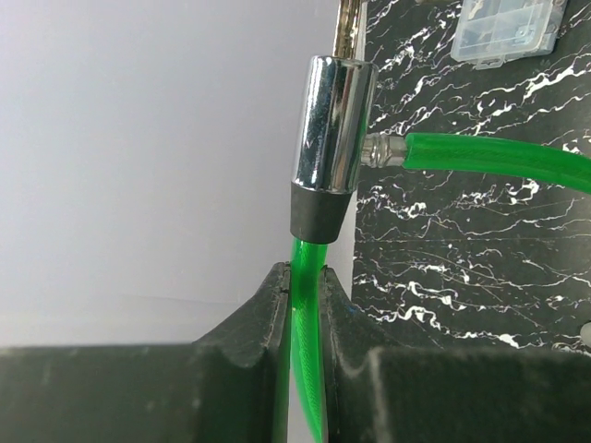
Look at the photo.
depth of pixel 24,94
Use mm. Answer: 603 millimetres
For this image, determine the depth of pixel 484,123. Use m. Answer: 0.552 metres
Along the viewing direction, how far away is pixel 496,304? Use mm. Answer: 503 millimetres
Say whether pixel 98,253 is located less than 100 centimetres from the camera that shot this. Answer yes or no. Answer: Yes
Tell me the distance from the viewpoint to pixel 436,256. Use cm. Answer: 60.7 centimetres
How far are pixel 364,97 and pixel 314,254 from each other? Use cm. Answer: 5.2 centimetres
